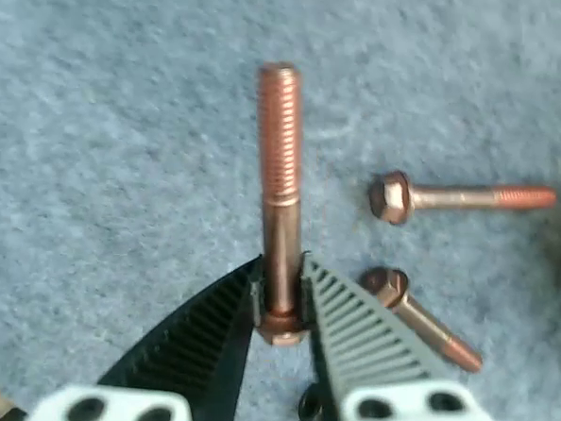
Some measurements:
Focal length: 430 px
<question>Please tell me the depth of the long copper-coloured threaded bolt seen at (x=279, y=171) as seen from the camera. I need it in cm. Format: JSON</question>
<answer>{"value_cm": 10.8}</answer>
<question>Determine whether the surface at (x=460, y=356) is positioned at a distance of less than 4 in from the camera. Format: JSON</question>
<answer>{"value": false}</answer>
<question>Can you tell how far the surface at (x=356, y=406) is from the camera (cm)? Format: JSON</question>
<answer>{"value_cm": 7.6}</answer>
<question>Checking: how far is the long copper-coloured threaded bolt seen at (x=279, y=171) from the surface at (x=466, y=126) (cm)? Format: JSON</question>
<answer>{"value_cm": 10.0}</answer>
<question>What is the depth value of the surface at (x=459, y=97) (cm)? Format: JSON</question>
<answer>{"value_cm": 16.7}</answer>
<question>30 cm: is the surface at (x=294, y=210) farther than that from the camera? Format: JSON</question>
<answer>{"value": false}</answer>
